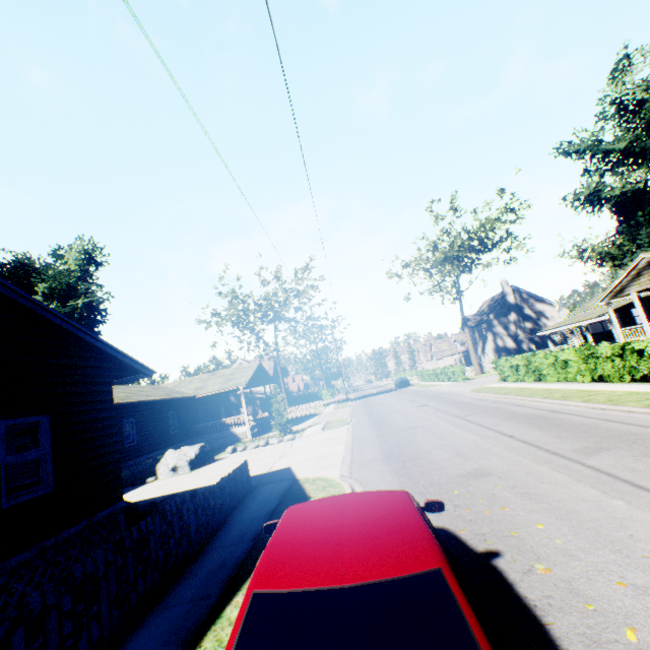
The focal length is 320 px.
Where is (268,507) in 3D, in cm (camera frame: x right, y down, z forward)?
(-148, 479, 854)

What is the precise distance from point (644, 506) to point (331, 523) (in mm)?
5372

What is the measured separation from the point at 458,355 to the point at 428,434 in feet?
194

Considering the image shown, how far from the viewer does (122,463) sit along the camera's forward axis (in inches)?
749

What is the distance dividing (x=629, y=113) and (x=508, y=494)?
218 ft

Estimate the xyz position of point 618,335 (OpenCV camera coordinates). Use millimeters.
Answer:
(23581, 858, 26156)

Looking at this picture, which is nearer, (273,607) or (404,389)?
(273,607)

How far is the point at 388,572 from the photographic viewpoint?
6.90ft

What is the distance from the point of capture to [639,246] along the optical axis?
50062mm

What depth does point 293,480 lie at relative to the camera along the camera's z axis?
10586 mm

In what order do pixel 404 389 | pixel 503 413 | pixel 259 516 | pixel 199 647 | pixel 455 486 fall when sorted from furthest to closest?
pixel 404 389 → pixel 503 413 → pixel 259 516 → pixel 455 486 → pixel 199 647

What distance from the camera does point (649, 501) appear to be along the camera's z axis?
199 inches

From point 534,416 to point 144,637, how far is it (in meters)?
13.0

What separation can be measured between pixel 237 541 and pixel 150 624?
2.28 meters

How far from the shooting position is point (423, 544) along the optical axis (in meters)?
2.33

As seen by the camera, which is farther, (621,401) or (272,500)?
(621,401)

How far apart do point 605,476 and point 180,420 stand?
2670 centimetres

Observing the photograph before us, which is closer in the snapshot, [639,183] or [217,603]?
[217,603]

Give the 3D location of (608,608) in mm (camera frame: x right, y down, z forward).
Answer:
(2898, 2898, 3318)

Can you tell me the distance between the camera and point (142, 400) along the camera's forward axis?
792 inches

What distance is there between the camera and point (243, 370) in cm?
3133

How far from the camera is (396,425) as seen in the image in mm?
17344

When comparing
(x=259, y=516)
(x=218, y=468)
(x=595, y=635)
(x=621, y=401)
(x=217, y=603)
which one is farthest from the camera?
(x=218, y=468)
